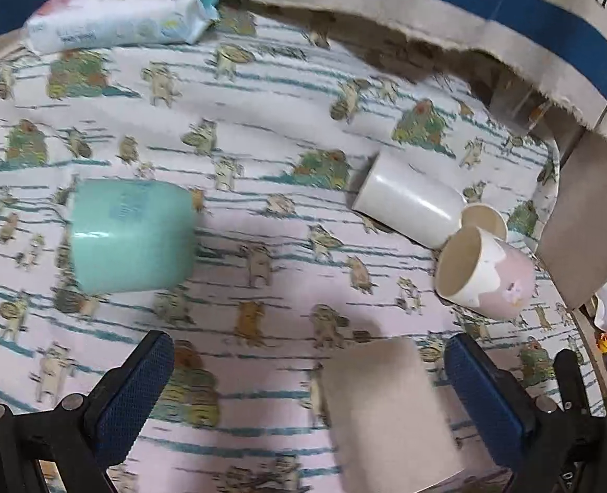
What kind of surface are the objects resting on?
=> They are on a pale cloth printed with small cartoon animals and blue-green lines.
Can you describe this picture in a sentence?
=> A gripper with two dark blue-padded fingers is held over a patterned cloth where several cups are lying on their sides, with a soft-looking pack near the top edge.
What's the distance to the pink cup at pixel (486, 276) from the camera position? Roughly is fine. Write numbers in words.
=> Twenty-seven centimetres
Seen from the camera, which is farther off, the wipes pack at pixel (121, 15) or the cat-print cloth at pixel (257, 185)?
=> The cat-print cloth
